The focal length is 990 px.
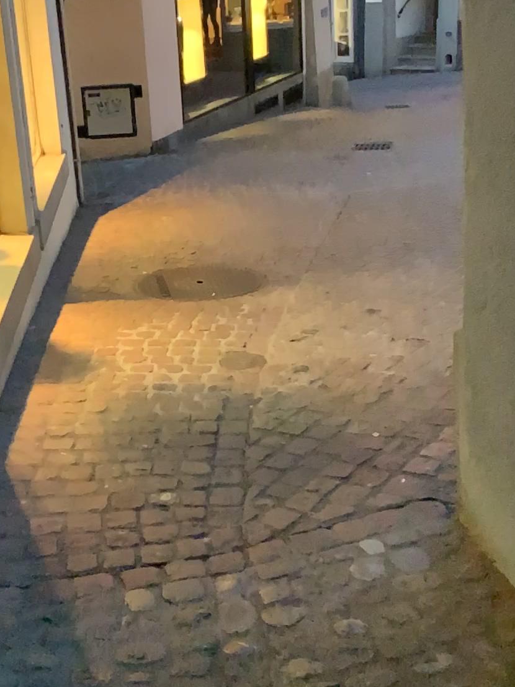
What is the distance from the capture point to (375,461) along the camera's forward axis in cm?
306

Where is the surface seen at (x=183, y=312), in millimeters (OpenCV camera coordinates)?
(-348, -145, 4673)

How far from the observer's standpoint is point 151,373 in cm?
394

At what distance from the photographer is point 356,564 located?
254cm

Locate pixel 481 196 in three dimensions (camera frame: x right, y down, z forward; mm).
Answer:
(510, -336, 2272)

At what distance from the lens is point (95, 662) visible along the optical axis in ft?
7.24

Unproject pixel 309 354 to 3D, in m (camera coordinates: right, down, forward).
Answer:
(0.21, 0.04, 4.02)

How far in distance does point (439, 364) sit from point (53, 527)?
5.30 feet

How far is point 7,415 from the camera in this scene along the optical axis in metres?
3.55

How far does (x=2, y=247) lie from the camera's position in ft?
15.2

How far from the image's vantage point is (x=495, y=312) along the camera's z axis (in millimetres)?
2295

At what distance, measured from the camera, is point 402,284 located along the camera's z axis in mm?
4807

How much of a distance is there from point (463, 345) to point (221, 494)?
0.88 m

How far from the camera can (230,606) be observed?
7.90 ft
